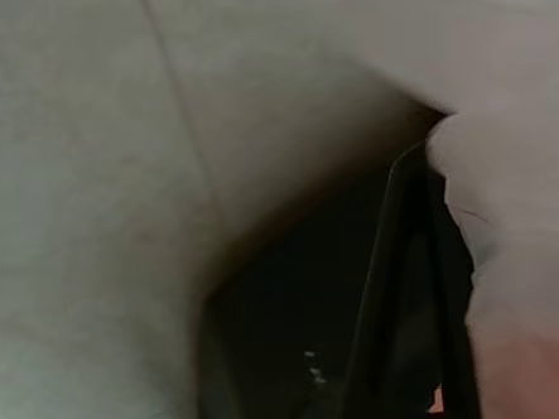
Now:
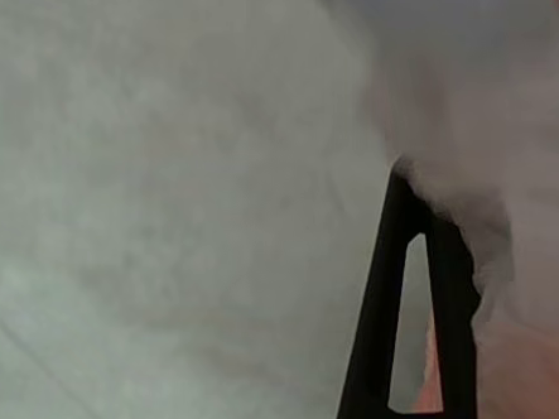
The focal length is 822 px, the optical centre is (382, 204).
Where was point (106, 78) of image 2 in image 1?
out of view
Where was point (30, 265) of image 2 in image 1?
out of view
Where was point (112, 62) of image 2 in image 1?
out of view
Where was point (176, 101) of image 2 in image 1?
out of view
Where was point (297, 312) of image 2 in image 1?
[45, 255]
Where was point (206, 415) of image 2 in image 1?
out of view
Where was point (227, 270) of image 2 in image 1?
out of view
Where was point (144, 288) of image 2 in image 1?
out of view
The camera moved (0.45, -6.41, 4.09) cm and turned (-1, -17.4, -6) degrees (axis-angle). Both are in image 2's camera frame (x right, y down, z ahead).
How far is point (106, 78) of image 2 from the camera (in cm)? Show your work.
Same point in image 1: out of view, so can't triangulate
Estimated depth ≈ 41.4 cm
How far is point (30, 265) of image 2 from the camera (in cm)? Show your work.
Same point in image 1: out of view, so can't triangulate
Estimated depth ≈ 50.1 cm
